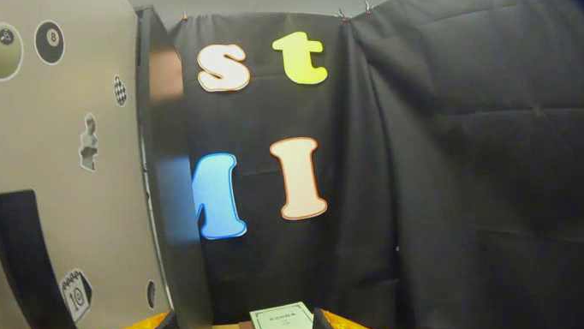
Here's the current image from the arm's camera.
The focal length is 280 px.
[INFO] the spot at pixel (x=321, y=250) camera distance: 0.84 m
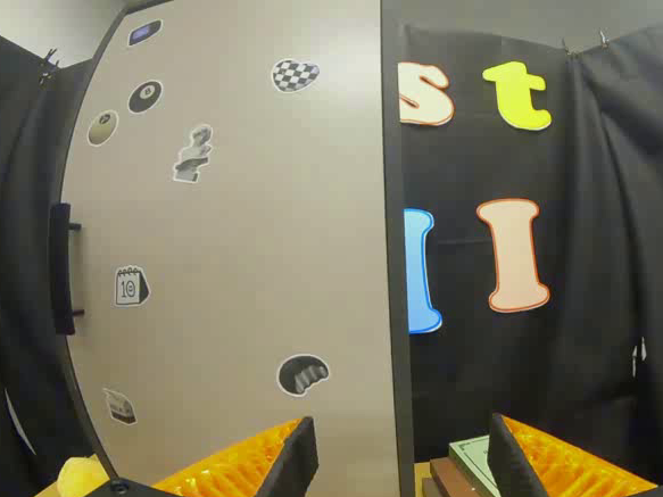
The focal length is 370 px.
[INFO] the spot at pixel (x=256, y=246) camera distance: 0.31 m
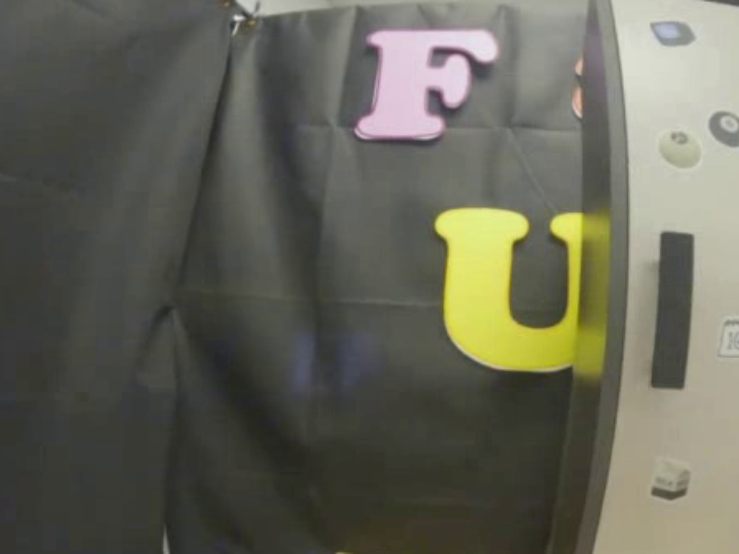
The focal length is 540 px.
[INFO] the spot at pixel (x=380, y=53) camera distance: 1.14 m
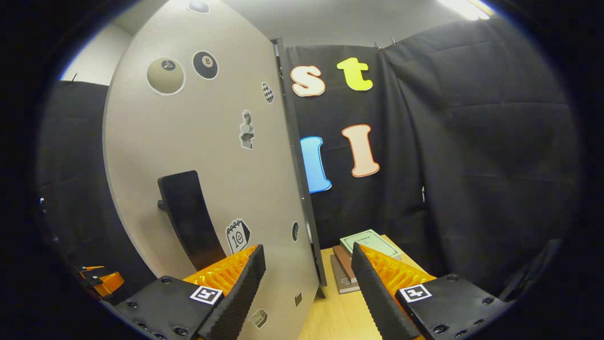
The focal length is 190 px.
[INFO] the spot at pixel (x=307, y=241) camera distance: 0.41 m
